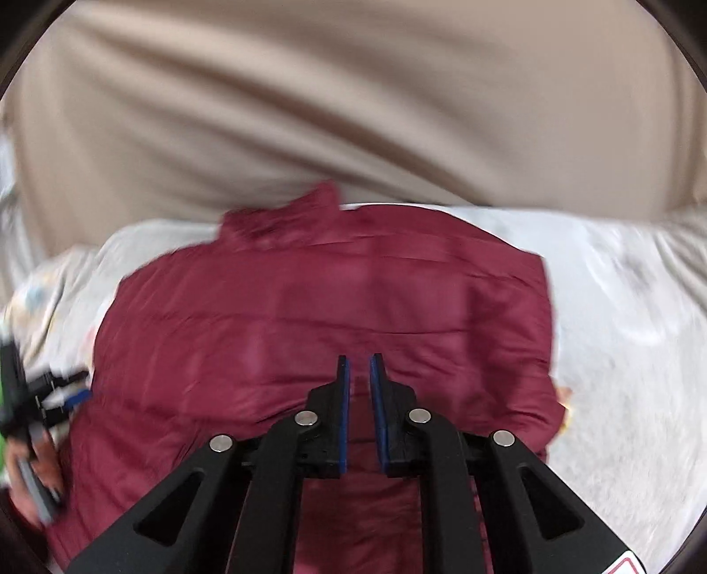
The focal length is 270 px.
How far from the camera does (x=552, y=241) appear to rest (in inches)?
9.07

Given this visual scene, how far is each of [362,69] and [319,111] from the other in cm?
6.1

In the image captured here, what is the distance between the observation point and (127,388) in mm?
191

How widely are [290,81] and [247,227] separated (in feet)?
0.59

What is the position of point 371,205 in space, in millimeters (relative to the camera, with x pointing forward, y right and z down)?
(285, 20, -98)

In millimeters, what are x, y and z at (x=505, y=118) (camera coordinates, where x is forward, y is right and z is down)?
(191, 147, -170)

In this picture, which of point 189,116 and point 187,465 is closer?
point 187,465

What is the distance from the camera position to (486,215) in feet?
0.89

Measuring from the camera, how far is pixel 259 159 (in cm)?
27.1

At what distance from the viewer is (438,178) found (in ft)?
0.87

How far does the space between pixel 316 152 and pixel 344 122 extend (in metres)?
0.05

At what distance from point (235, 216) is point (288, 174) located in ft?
0.33

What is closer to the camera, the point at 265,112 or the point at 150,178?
the point at 265,112

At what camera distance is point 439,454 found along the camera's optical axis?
0.06 meters

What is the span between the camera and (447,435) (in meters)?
0.07

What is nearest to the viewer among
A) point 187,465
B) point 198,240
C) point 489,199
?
point 187,465

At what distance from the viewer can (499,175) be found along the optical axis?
24.6 centimetres

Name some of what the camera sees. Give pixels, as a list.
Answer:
- maroon jacket [318,309]
